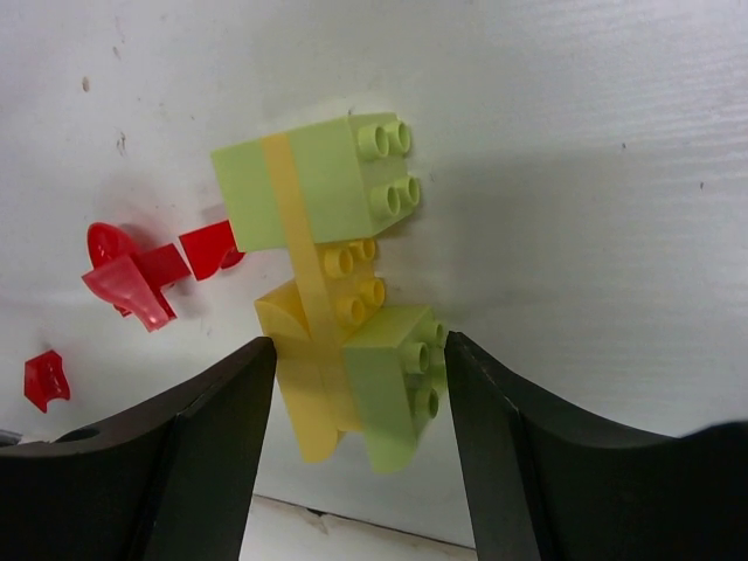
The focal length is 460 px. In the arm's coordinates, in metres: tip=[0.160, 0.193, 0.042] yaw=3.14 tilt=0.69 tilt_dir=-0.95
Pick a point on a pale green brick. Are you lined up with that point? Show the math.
Pale green brick: pixel (309, 182)
Going straight down, the gripper lands at: (360, 343)
Offset right in the image ≈ -0.007 m
Offset up in the image ≈ 0.052 m
Image right, in the arm's axes = (cos(yaw), sin(yaw)) = (cos(3.14), sin(3.14)) = (-1.000, 0.002)
Image up, in the arm's axes = (-sin(yaw), cos(yaw)) = (-0.002, -1.000)
Move = offset right × image right + offset up × image up = -0.007 × (-1.000, 0.002) + 0.052 × (-0.002, -1.000) = (0.007, -0.052) m
Goal = tip + move = (0.160, 0.193) + (0.007, -0.052) = (0.167, 0.141) m
Distance to move = √(0.007² + (-0.052)²) = 0.052 m
Lined up (within 0.02 m)? 0.052 ≥ 0.02, so no
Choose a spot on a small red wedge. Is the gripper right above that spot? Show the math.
Small red wedge: pixel (44, 378)
Going straight down, the gripper lands at: (360, 343)
Offset right in the image ≈ -0.221 m
Offset up in the image ≈ -0.072 m
Image right, in the arm's axes = (cos(yaw), sin(yaw)) = (cos(3.14), sin(3.14)) = (-1.000, 0.002)
Image up, in the arm's axes = (-sin(yaw), cos(yaw)) = (-0.002, -1.000)
Move = offset right × image right + offset up × image up = -0.221 × (-1.000, 0.002) + (-0.072) × (-0.002, -1.000) = (0.221, 0.072) m
Goal = tip + move = (0.160, 0.193) + (0.221, 0.072) = (0.381, 0.265) m
Distance to move = √(0.221² + 0.072²) = 0.232 m
Lined up (within 0.02 m)? 0.232 ≥ 0.02, so no
